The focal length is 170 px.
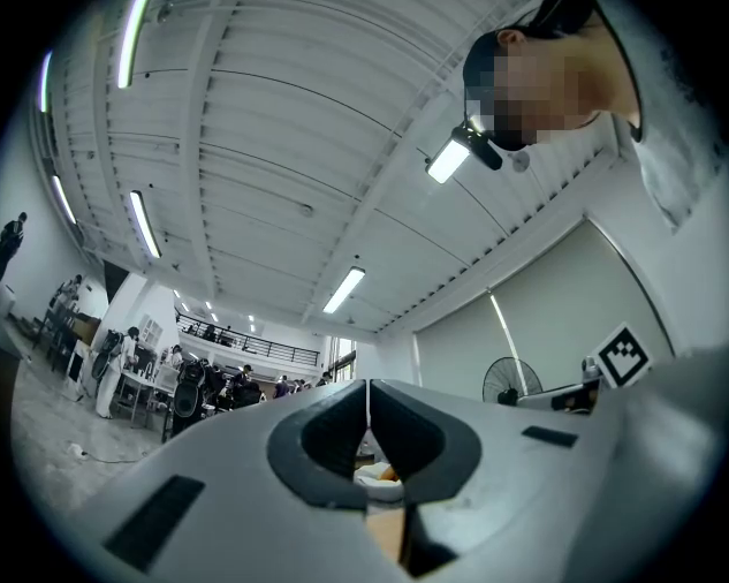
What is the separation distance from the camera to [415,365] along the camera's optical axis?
3075mm

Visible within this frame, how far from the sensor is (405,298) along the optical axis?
313.4 centimetres

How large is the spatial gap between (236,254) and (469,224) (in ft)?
10.526

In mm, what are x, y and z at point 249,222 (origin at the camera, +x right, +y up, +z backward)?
(-1414, 846, -1829)

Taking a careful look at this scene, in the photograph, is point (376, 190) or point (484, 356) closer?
point (376, 190)

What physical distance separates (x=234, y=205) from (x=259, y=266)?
1040 mm

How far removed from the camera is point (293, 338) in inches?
220.83

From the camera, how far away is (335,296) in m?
2.457

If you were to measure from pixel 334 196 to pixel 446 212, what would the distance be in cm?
123.2

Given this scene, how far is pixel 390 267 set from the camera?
2.487 metres

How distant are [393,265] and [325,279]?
101.6 centimetres

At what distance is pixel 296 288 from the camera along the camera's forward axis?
289.7 cm

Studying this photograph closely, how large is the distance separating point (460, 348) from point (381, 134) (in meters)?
2.966

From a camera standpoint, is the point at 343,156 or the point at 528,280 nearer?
the point at 343,156

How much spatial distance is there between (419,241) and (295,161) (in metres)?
1.642

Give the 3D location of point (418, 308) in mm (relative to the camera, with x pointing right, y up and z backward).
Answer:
(1039, -321, -3231)

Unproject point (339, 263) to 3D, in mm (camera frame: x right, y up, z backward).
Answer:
(-336, 375, -2267)

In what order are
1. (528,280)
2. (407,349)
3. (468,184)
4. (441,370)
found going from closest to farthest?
1. (468,184)
2. (528,280)
3. (441,370)
4. (407,349)

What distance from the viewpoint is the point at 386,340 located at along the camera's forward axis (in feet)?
13.149

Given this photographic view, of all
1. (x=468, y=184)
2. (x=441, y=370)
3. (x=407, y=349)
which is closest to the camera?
(x=468, y=184)

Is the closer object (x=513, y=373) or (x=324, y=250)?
(x=513, y=373)

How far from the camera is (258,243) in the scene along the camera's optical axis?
6.888ft

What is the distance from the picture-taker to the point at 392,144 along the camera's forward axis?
1.234 meters
